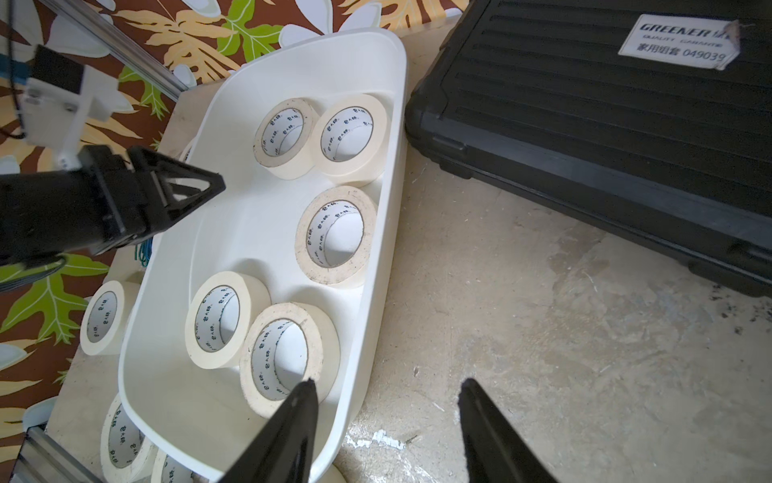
Q: From the camera's own point of view, is the tape roll seen at column 269, row 383 toward its left or right?
(A) left (B) right
A: A
Q: To slide the tape roll seen at column 269, row 383 away from the centre of the photo, which side of it should you push on, right or left?
(A) right (B) left
A: A
